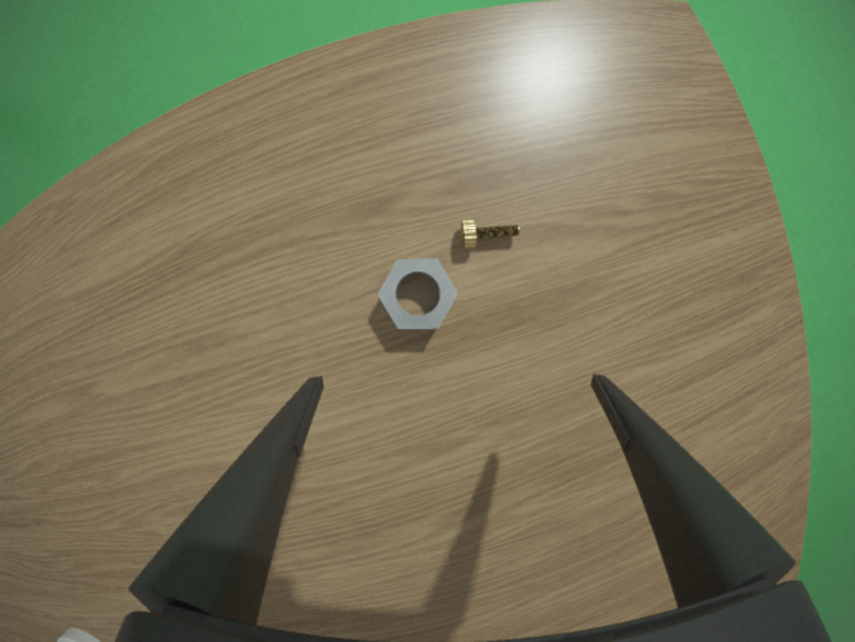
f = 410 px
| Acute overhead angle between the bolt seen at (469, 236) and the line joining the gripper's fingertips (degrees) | 6 |
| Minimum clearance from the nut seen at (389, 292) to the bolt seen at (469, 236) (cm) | 1.5 |
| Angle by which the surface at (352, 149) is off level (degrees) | 0 |
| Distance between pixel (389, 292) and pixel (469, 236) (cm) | 4.6 |
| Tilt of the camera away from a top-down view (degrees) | 2 |
